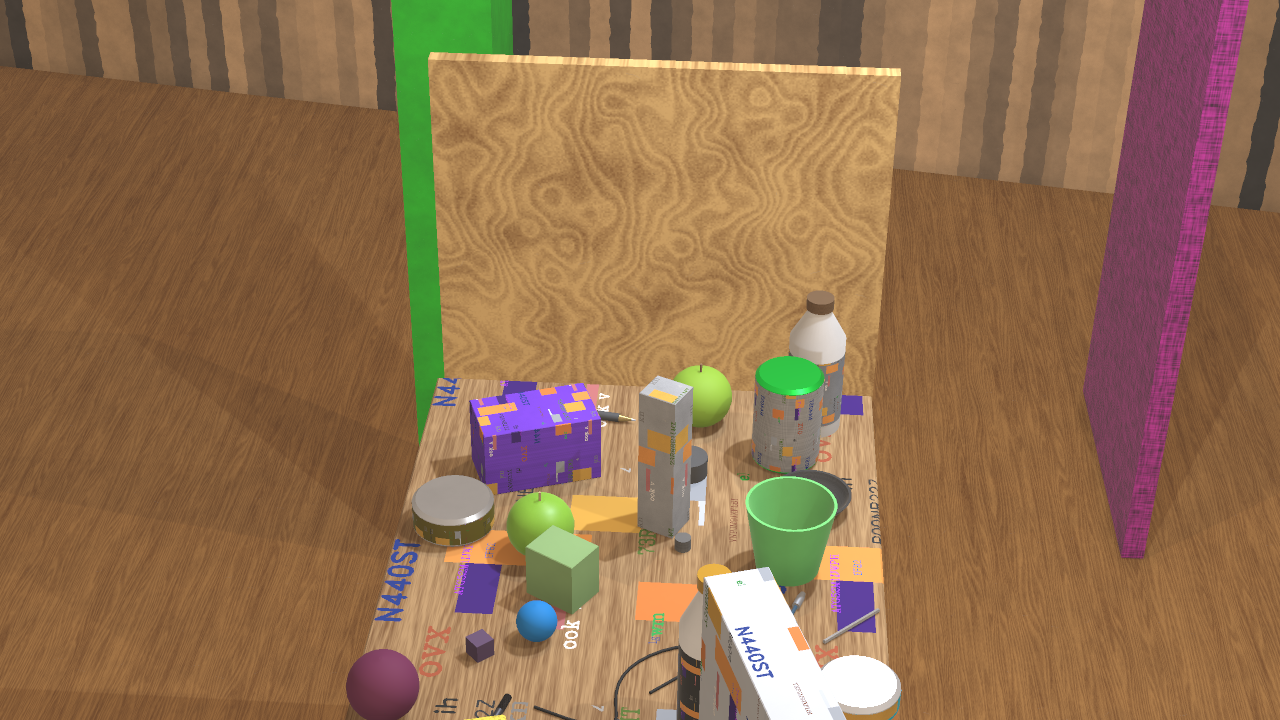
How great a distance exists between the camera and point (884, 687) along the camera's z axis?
168.7 centimetres

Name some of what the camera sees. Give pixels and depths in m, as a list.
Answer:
- box (664, 456): 1.985 m

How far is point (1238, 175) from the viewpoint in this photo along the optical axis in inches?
177.88

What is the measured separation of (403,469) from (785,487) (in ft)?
5.81

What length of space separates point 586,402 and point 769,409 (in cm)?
19.6

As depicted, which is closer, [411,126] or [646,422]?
[646,422]

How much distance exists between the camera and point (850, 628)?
191.6 centimetres

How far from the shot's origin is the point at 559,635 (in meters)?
1.91

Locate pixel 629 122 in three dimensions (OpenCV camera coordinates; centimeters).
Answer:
(-1.2, -26.7, 220.8)

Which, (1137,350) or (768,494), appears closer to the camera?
(768,494)

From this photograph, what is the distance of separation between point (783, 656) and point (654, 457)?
0.46 metres

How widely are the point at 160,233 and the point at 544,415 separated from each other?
2.54 metres

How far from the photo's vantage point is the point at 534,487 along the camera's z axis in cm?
210.6

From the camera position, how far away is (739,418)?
222.2 centimetres

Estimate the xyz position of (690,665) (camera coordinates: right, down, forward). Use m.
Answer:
(0.044, 0.268, 1.723)

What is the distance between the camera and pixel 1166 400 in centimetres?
327.5

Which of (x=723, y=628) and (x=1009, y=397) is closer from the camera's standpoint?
(x=723, y=628)

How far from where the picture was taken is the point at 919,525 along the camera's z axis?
139.19 inches
